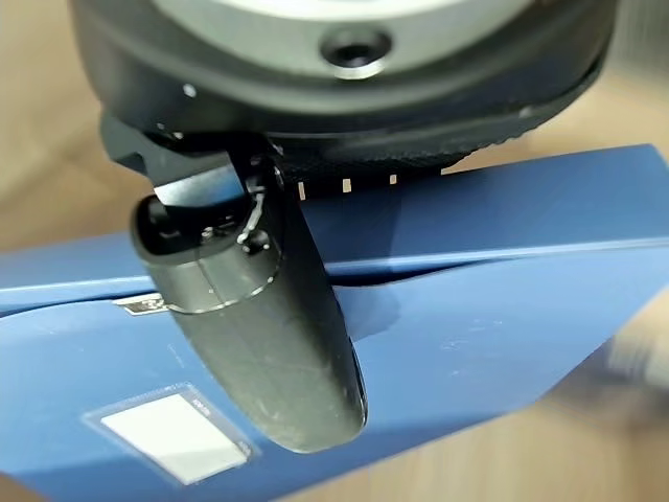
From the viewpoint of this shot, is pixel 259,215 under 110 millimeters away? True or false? True
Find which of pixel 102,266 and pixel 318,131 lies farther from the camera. pixel 102,266
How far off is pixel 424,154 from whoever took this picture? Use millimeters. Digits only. 64
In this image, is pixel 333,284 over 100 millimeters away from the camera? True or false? False
